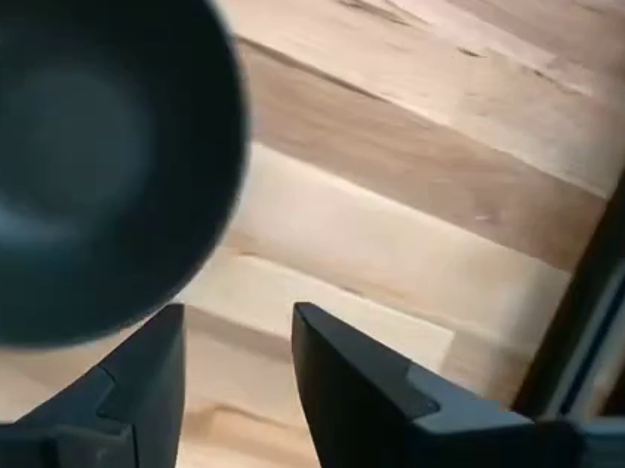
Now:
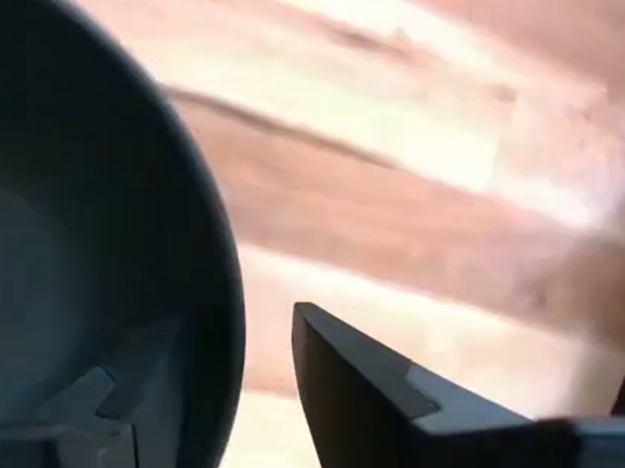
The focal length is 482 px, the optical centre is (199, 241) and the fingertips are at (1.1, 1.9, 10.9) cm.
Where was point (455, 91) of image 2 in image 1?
[431, 46]
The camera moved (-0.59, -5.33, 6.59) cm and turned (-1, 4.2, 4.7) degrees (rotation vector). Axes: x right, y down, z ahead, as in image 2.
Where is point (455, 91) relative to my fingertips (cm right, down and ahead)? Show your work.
In image 1: (431, 46)
Lens distortion: small
Without the rotation = (431, 46) rotated by (1, -4.2, -4.7) degrees = (374, 26)
Disparity in x = 374 - 455 = -81 px
Pixels from centre = 374 - 199 = 175 px
Depth = (focal length * move right - pixels from centre * move ahead) / disparity = (482 * (-0.59) - 175 * 6.59) / (-81) = (-284.38 - 1153.25) / (-81) = -1437.63 / (-81) = 17.7 cm
Right of the camera = (x - centre x) * depth / focal length = (455 - 199) * 17.7 / 482 = 9.4 cm
Down from the camera = (y - centre y) * depth / focal length = (91 - 241) * 17.7 / 482 = -5.5 cm
From the fingertips = (right, down, depth) - fingertips = (9.4, -5.5, 17.7) - (1.1, 1.9, 10.9) = (8.3, -7.4, 6.8) cm
Would closing now pinch that exact spot? no
